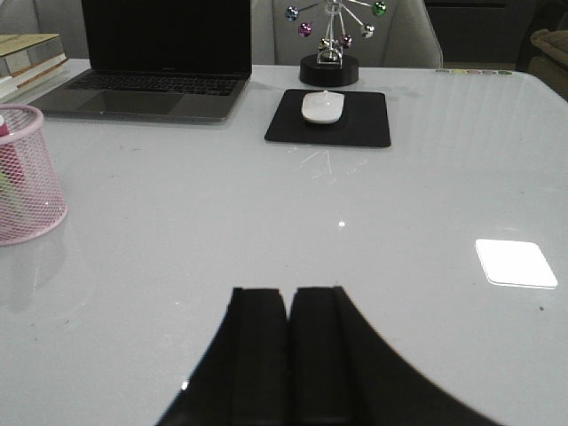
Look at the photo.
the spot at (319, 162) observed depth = 52 centimeters
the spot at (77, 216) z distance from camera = 43 centimeters
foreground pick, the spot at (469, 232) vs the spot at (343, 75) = The spot at (469, 232)
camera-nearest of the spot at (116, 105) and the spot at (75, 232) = The spot at (75, 232)
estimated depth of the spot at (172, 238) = 40 centimeters
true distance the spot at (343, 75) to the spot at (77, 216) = 50 centimeters
